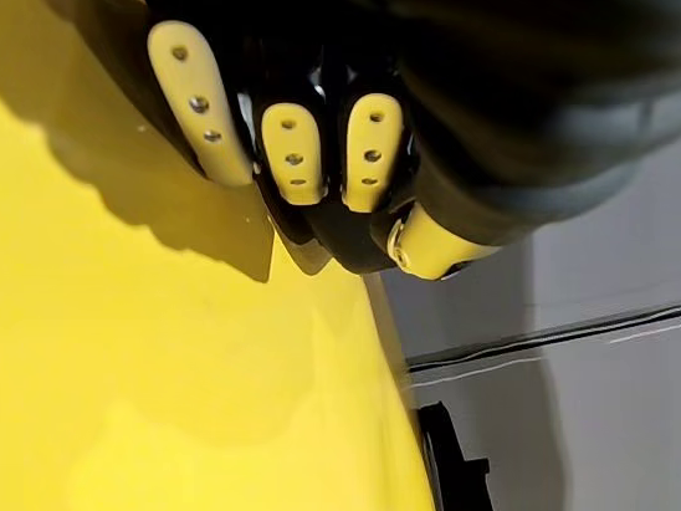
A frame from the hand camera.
1. In this image, is the point at x=281, y=123 over 19 cm away from the camera?
A: Yes
B: No
B
2. In this image, is the point at x=547, y=321 over 51 cm away from the camera?
A: Yes
B: No
A
3. In this image, is the point at x=246, y=214 over 5 cm away from the camera?
A: Yes
B: No
A
4. In this image, is the point at x=324, y=341 over 10 cm away from the camera?
A: No
B: Yes
B
